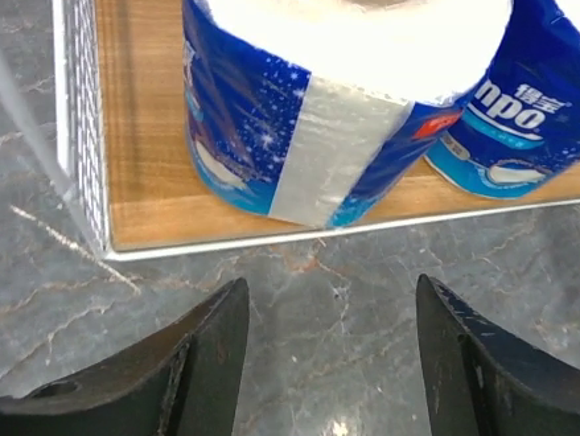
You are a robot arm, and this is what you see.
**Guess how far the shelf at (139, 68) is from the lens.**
257 mm

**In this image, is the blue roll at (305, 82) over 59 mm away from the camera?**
yes

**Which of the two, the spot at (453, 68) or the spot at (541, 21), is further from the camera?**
the spot at (541, 21)

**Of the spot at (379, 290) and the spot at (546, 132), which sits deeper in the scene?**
the spot at (379, 290)

